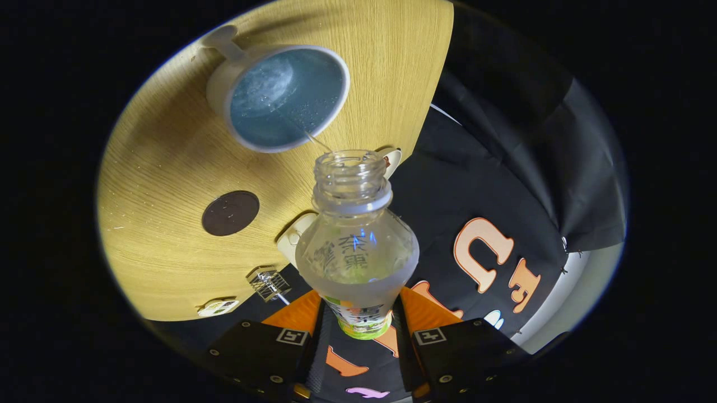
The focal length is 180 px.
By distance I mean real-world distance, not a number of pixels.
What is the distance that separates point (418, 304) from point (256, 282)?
20.28 inches

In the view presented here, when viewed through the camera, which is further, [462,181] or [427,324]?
[462,181]

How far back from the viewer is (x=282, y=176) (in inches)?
10.92

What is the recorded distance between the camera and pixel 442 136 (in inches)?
33.45

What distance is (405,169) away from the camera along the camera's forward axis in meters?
0.780

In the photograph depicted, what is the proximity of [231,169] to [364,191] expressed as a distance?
0.210 meters

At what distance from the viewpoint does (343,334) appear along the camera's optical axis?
53.7cm

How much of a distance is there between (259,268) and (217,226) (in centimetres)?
29.2

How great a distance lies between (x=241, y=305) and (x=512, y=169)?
1.564 m

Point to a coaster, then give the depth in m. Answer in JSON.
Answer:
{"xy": [230, 212], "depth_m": 0.236}

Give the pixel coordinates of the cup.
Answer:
(278,96)

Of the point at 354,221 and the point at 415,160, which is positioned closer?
the point at 354,221

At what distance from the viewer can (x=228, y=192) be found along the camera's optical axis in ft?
0.668

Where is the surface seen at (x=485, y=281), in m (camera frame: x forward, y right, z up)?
(0.622, 0.536, -0.368)

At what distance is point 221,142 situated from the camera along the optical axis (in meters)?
0.143

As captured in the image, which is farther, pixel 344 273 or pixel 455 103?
pixel 455 103

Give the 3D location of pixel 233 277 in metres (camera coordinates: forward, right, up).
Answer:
(0.371, -0.355, -0.215)

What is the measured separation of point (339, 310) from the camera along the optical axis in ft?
0.315

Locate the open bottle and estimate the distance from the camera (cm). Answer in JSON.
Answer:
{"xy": [357, 246], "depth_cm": 7.5}

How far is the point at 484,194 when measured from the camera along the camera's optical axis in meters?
0.756
